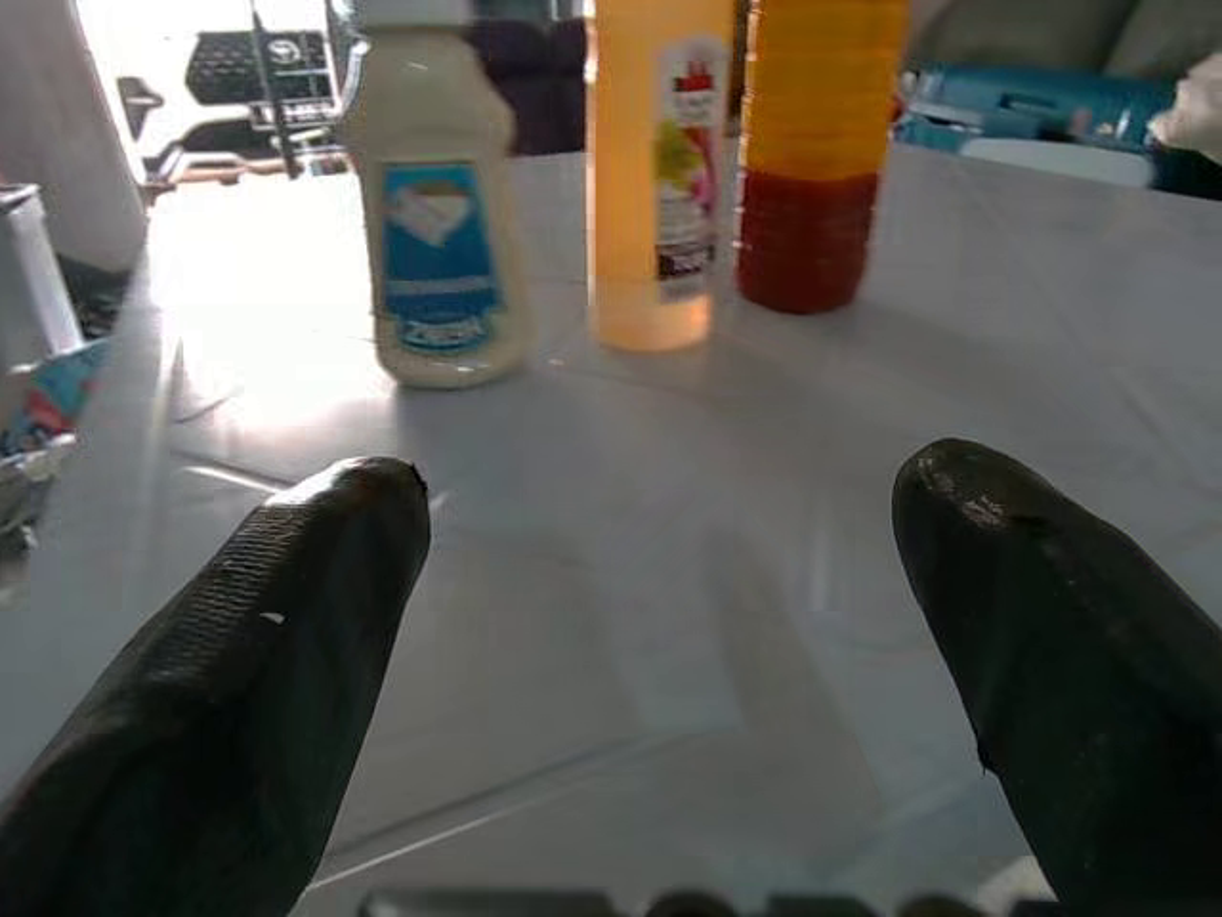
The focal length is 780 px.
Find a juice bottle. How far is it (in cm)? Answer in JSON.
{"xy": [825, 56], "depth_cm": 31.5}
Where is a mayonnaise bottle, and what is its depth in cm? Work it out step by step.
Location: (426, 128)
Opposite edges: (363, 197), (507, 186)
Size in pixels = sqrt((507 - 363)^2 + (197 - 186)^2) = 144 px
Real size: about 4.8 cm
Distance from the camera = focal length * real size / size in pixels = 780 * 4.8 / 144 = 26.0 cm
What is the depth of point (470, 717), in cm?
15.7
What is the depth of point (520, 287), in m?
0.29
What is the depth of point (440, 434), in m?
0.26
